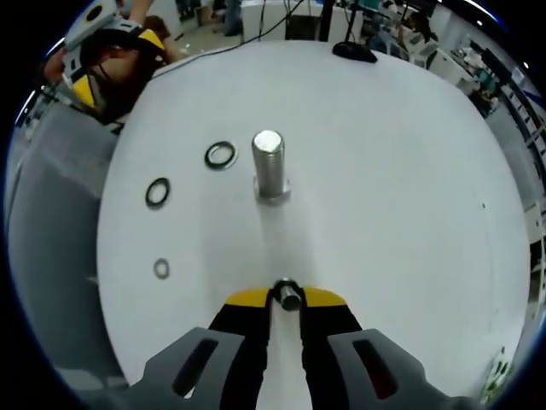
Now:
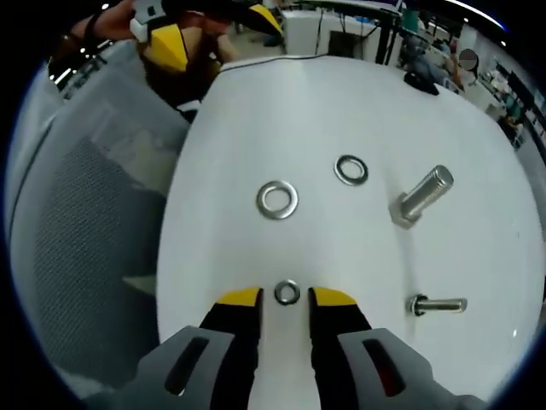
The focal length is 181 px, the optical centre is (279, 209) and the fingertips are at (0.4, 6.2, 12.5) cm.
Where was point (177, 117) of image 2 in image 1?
[108, 134]
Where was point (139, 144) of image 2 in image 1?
[84, 164]
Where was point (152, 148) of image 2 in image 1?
[93, 164]
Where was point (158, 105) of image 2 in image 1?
[92, 128]
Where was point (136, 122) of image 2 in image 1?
[78, 147]
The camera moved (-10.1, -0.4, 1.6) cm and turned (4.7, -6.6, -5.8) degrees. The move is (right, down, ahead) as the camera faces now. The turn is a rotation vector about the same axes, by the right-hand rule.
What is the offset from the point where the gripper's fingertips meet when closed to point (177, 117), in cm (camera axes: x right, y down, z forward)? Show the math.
In image 1: (108, 134)
Lens distortion: too large to triangulate
Depth by eye ≈ 20.1 cm
Right of the camera ≈ -14.2 cm
Down from the camera ≈ -12.8 cm
From the fingertips = (right, down, depth) - fingertips = (-14.2, -12.8, 20.1) - (0.4, 6.2, 12.5) = (-14.6, -19.0, 7.6) cm
Is that point where the fingertips would close? no
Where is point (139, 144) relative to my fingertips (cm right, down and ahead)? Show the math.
In image 1: (84, 164)
Lens distortion: too large to triangulate
Depth by eye ≈ 17.2 cm
Right of the camera ≈ -18.2 cm
Down from the camera ≈ -8.4 cm
From the fingertips = (right, down, depth) - fingertips = (-18.2, -8.4, 17.2) - (0.4, 6.2, 12.5) = (-18.6, -14.6, 4.7) cm
Is that point where the fingertips would close? no
